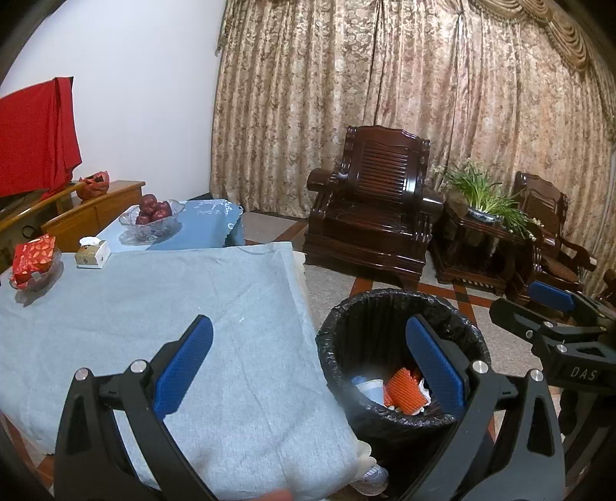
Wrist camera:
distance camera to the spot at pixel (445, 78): 55 inches
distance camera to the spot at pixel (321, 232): 60 inches
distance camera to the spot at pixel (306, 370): 14 inches
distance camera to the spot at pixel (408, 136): 65 inches
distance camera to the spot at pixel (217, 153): 95 inches
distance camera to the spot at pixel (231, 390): 12 inches
